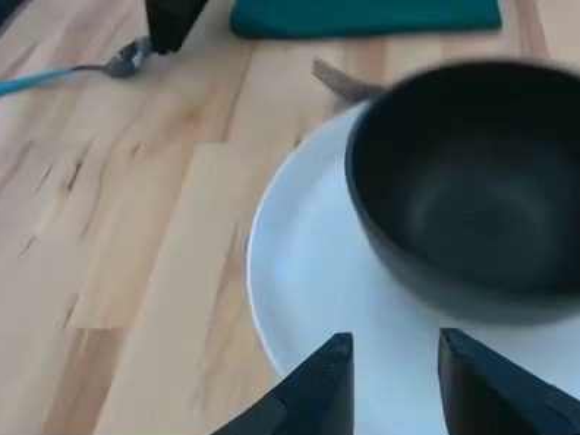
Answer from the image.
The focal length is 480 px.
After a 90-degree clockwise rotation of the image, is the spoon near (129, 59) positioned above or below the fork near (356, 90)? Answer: above
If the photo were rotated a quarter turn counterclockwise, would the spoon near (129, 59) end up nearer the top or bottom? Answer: bottom
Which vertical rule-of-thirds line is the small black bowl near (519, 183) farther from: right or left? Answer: left
